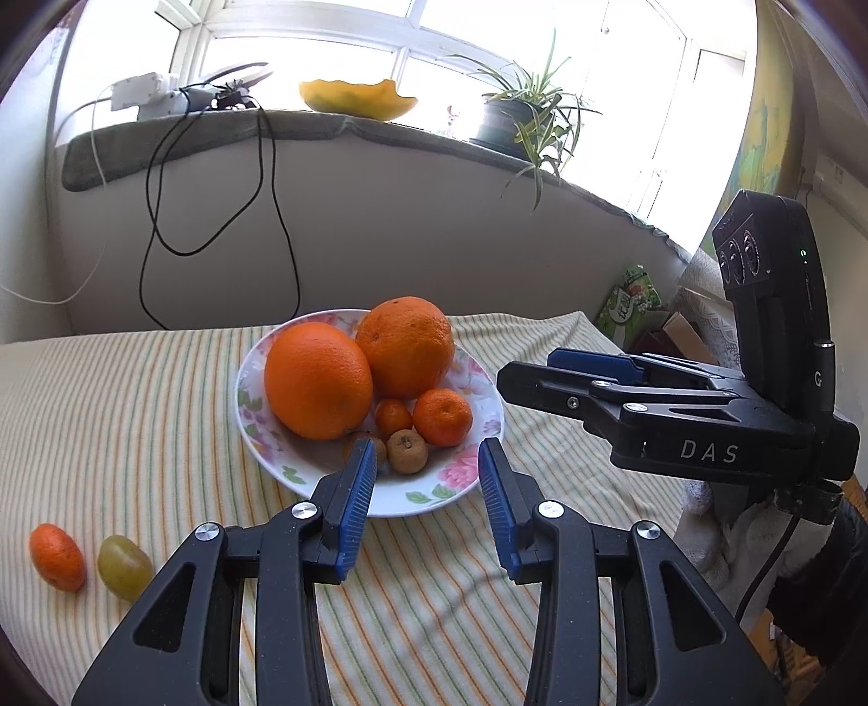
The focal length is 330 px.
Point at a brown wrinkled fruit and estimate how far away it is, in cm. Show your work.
Position in the image: (407, 451)
Edge pixels: (406, 429), (409, 474)
Size in the image = √((409 - 406)² + (474 - 429)²) = 45 px
Actual size ≈ 2.7 cm
Distance from the camera = focal length × actual size / size in the image = 330 × 2.7 / 45 = 19.8 cm
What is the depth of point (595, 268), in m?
0.699
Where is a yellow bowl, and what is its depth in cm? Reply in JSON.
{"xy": [358, 101], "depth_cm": 34.3}
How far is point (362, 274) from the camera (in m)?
0.507
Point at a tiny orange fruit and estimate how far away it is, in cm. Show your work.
Position in the image: (394, 418)
Edge pixels: (376, 424), (408, 408)
Size in the image = √((408 - 376)² + (424 - 408)²) = 36 px
Actual size ≈ 2.3 cm
Distance from the camera = focal length × actual size / size in the image = 330 × 2.3 / 36 = 21.1 cm
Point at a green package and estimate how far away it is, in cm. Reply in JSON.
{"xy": [632, 304], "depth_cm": 72.1}
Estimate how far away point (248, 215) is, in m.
0.367
